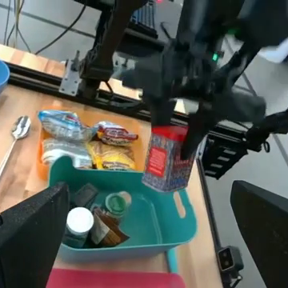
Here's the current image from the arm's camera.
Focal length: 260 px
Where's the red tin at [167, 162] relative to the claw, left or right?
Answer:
Right
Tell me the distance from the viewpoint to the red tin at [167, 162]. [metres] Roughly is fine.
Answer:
0.34 metres
